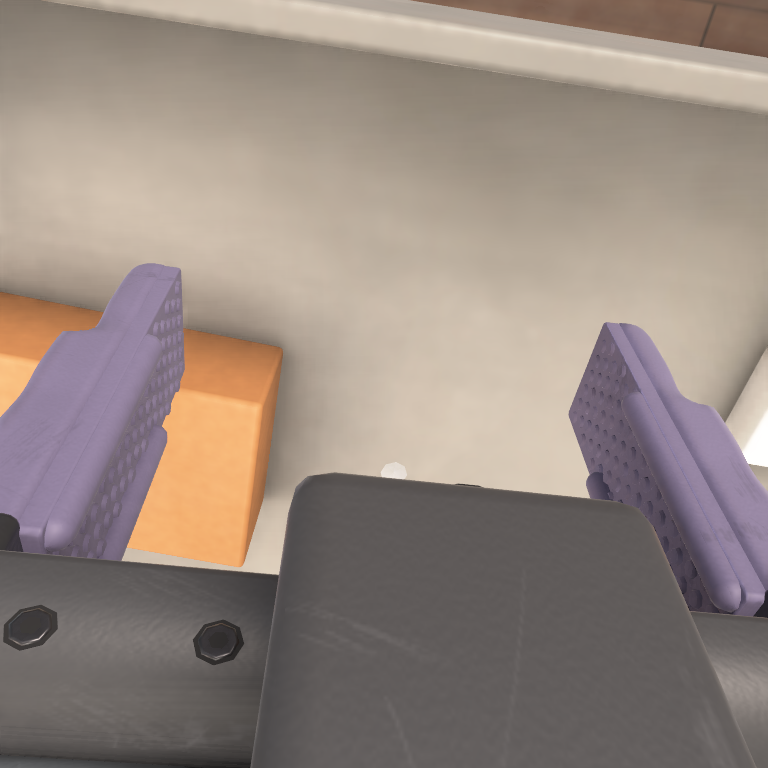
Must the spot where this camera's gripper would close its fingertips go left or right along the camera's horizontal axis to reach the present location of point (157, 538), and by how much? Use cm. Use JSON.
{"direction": "left", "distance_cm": 8.6}

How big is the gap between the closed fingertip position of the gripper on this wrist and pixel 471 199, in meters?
0.08

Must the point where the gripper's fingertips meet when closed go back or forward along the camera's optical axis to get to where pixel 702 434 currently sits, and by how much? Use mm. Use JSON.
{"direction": "back", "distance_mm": 36}

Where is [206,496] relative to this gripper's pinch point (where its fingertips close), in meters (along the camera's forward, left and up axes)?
(0.080, 0.064, -0.049)

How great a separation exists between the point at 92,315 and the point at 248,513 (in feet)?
0.30

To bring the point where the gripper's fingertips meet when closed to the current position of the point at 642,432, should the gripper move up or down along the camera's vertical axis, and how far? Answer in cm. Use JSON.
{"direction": "down", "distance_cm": 1.8}

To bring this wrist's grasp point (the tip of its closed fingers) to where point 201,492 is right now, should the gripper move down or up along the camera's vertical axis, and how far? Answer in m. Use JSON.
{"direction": "down", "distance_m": 0.047}

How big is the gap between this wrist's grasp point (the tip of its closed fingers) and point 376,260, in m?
0.08

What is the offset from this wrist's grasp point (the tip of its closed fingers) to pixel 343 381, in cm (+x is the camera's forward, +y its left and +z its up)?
(9.9, 1.7, -0.8)

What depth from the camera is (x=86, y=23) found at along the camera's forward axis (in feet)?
0.64

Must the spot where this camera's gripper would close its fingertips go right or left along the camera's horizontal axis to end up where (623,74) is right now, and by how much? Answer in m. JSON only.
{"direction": "right", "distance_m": 0.049}

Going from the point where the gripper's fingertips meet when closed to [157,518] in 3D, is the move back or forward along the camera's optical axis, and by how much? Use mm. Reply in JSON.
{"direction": "forward", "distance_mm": 87}

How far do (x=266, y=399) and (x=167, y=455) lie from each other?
40mm

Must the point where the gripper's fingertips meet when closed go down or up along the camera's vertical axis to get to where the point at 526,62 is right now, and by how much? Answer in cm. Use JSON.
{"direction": "up", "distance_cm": 5.8}

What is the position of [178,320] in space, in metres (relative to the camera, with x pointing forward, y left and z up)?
(0.147, 0.045, 0.014)

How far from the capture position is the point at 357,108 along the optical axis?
0.20 m

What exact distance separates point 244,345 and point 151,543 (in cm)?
8.3

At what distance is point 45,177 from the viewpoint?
0.722 ft

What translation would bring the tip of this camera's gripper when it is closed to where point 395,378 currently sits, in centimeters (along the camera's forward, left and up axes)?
(9.7, -0.3, -0.7)

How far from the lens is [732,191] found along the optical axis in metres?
0.21
